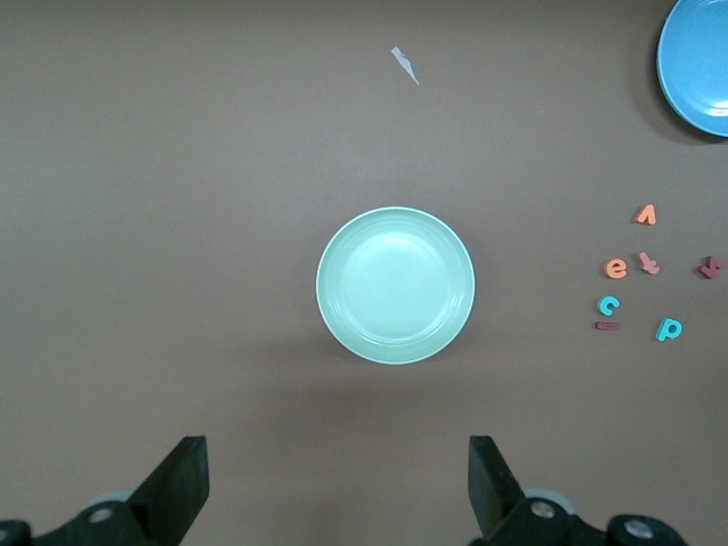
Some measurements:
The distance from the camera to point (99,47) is 55.7 cm.
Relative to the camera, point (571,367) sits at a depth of 58.2 cm.
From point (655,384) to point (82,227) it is 78.6 cm.
